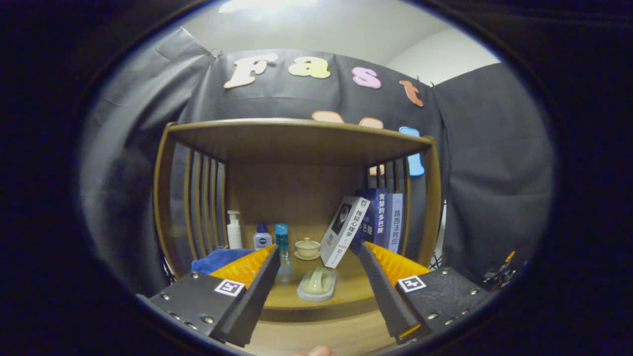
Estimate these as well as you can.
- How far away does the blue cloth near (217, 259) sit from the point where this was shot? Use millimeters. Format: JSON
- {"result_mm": 292}
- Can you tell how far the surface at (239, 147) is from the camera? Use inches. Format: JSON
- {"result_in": 13.2}
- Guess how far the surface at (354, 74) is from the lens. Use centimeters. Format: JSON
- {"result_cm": 78.6}
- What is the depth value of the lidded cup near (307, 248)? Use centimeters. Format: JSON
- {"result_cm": 44.7}
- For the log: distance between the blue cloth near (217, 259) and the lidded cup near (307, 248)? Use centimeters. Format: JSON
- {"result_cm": 26.1}
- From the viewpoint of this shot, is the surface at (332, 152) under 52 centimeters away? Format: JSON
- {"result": true}
